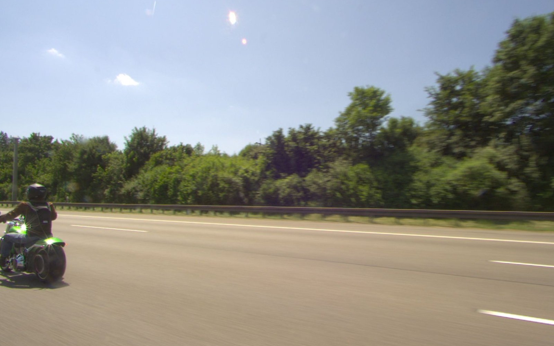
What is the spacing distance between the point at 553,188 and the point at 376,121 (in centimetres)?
1102

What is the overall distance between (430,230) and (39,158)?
58590 millimetres

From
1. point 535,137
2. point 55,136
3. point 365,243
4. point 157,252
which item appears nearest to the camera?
point 157,252

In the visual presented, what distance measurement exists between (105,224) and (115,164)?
26.5 m

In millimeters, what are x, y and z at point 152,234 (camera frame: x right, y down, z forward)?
(-4577, 2185, 12697)

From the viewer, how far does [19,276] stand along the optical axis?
6.31 meters

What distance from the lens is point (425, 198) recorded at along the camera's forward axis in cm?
2075

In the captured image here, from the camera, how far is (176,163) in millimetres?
35251

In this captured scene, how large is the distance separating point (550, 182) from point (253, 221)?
1604 centimetres

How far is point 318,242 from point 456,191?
13.4 m

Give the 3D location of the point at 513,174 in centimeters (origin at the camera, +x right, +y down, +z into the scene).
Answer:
(1385, 7, 1929)

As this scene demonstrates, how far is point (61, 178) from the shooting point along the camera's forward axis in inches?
1946

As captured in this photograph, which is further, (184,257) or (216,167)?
(216,167)

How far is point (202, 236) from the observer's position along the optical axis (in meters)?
12.0

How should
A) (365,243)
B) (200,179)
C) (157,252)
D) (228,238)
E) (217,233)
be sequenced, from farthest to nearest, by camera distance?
(200,179) → (217,233) → (228,238) → (365,243) → (157,252)

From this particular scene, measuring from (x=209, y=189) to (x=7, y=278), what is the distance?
2427 centimetres

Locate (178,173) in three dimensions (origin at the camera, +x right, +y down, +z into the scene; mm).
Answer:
(-9461, 94, 33623)

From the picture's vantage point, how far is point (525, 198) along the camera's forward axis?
1800 cm

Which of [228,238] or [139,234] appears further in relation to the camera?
[139,234]

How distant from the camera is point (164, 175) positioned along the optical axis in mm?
35141

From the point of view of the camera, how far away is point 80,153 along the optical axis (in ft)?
140

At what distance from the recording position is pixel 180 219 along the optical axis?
19359 mm

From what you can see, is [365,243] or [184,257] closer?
[184,257]
